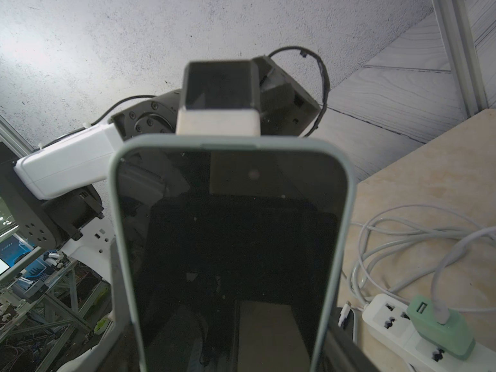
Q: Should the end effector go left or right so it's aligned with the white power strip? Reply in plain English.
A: To reach the white power strip, the hand has to go right.
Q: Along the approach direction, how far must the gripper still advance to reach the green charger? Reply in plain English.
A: The fingertips would draw even with the green charger after a forward move of 6.1 cm.
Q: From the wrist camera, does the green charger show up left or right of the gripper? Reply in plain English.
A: The lateral correction needed for the green charger is to the right.
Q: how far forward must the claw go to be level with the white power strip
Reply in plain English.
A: The along-axis distance from the fingertips to the white power strip works out to 11.6 cm.
